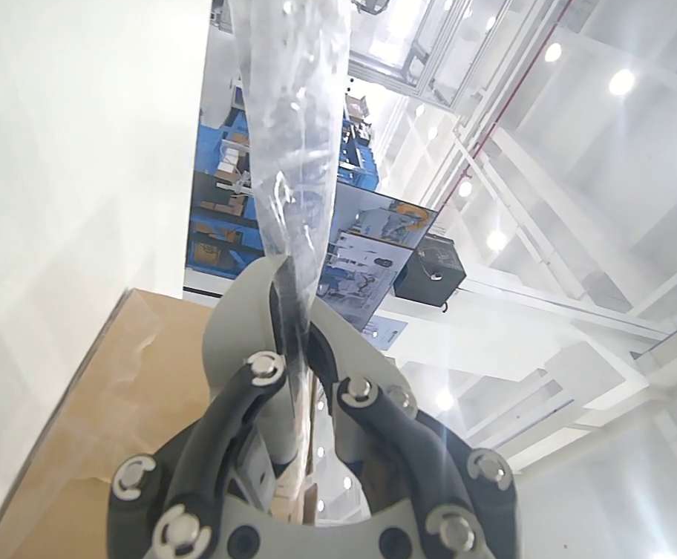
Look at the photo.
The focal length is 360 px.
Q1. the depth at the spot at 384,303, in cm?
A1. 370.0 centimetres

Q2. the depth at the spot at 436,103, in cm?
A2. 306.8 centimetres

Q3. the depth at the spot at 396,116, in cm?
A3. 646.0 centimetres

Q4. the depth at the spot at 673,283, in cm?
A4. 419.3 centimetres

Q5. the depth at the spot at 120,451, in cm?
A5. 19.2 centimetres

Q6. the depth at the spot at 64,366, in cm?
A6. 19.5 centimetres

